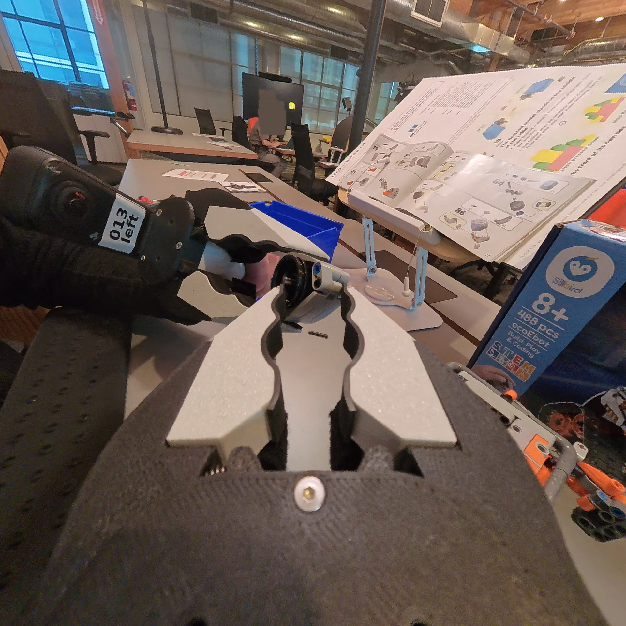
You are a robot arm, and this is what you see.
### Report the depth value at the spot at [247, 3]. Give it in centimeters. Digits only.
446.1

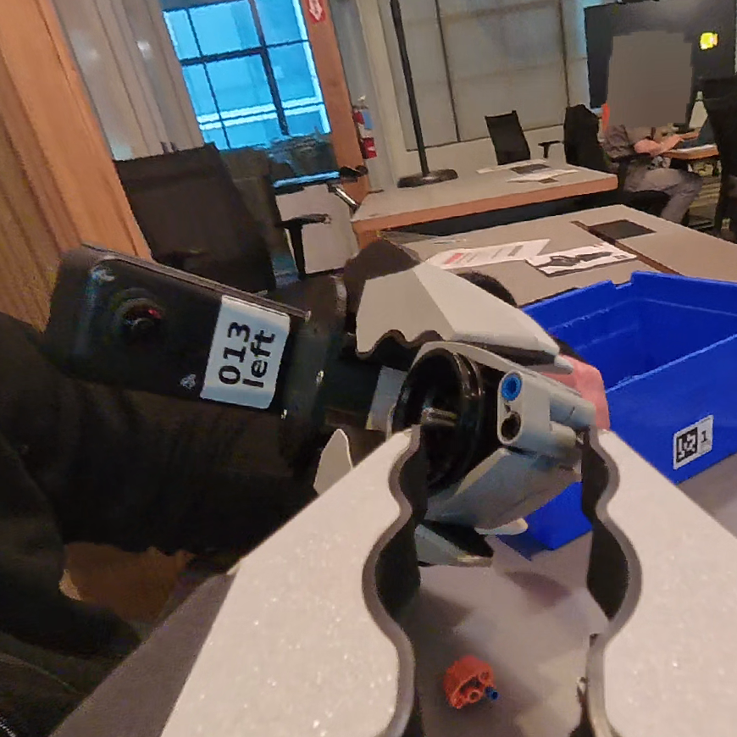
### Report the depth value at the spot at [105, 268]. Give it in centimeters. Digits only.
25.1

